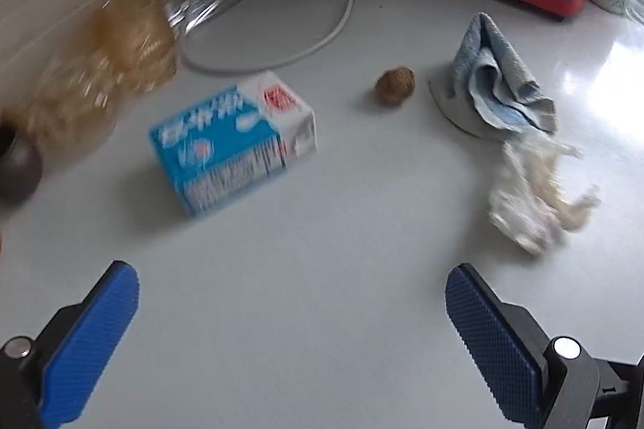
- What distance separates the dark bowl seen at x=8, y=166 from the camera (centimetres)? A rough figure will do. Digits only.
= 26
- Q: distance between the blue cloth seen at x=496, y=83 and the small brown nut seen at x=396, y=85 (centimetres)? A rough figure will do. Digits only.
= 9
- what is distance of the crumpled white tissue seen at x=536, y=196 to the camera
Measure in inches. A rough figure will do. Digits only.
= 9
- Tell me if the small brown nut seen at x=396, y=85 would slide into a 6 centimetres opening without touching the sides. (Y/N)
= Y.
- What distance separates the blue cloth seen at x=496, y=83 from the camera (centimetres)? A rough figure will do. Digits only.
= 28
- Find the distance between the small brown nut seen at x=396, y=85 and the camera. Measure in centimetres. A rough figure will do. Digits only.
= 30
